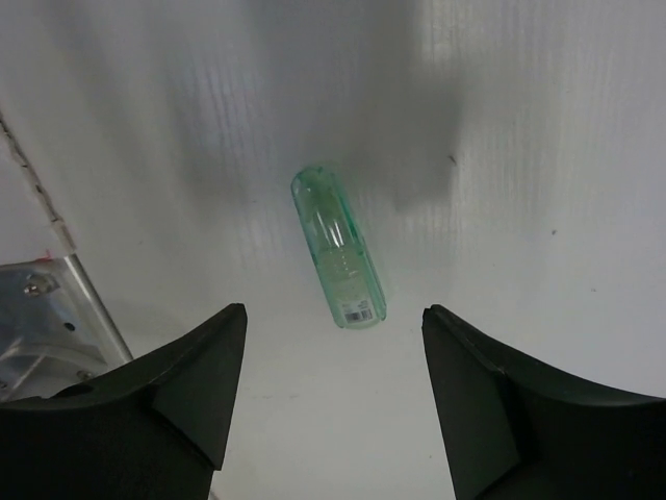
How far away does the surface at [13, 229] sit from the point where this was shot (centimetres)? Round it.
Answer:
Close to 20 cm.
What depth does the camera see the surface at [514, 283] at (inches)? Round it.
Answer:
Depth: 8 in.
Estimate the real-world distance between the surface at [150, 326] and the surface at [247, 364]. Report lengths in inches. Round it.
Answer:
I get 2 in.
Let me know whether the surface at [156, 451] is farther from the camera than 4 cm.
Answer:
Yes.
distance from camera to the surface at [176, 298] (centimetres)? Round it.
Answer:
22 cm, roughly.
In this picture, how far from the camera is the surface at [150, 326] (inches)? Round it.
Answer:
Depth: 9 in.
